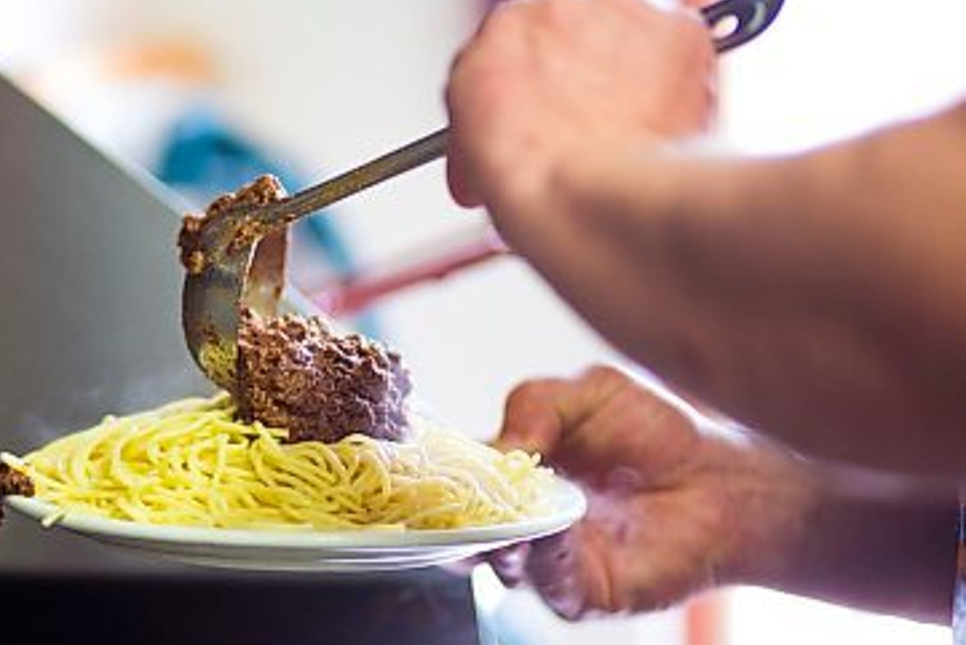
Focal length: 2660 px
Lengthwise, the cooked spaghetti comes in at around 0.25 meters.
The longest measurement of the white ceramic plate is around 0.24 meters.
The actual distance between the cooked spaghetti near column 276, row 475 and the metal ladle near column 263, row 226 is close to 0.11 meters.
